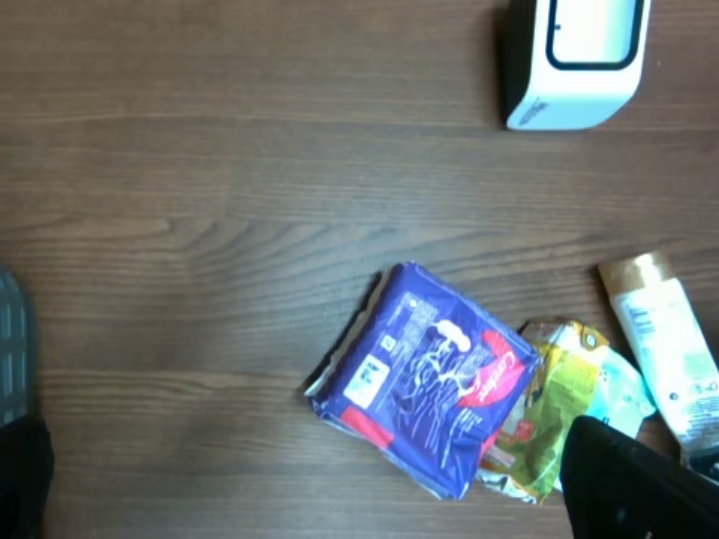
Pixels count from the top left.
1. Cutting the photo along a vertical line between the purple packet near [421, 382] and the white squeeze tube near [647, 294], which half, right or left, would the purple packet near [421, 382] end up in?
left
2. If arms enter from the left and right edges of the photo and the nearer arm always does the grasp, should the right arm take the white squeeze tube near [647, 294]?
yes
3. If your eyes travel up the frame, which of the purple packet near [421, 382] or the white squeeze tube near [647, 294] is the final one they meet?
the white squeeze tube
